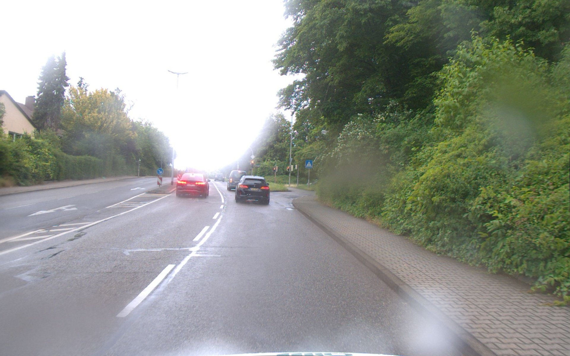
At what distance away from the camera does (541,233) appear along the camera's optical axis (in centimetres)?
642

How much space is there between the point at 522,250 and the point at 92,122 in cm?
5918

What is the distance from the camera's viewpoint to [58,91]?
59133mm

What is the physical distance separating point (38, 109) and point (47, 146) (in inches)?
1072

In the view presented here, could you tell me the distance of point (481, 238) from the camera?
827 centimetres

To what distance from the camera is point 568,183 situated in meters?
6.94

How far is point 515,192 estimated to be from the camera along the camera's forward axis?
7.41 metres

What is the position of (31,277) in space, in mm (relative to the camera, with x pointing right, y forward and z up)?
(-3808, 7083, -1437)

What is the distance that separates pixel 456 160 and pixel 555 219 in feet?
11.0

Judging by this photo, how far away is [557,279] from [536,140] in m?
2.95

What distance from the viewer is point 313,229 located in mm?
14383

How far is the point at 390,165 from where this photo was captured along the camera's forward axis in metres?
20.3

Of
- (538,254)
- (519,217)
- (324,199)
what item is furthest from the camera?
(324,199)

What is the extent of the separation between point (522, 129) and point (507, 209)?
170 cm

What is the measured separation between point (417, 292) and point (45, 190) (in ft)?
100

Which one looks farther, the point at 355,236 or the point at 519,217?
the point at 355,236

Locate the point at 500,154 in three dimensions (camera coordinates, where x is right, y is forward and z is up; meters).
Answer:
(3.64, 8.27, 0.34)

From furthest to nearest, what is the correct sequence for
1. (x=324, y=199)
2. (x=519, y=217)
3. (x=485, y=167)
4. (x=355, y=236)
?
1. (x=324, y=199)
2. (x=355, y=236)
3. (x=485, y=167)
4. (x=519, y=217)

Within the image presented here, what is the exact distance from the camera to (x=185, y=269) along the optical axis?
25.8 ft

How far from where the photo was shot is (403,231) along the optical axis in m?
12.0

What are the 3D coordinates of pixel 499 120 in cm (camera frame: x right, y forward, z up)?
(393, 897, 98)

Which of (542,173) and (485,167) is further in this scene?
(485,167)

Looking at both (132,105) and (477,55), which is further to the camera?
(132,105)
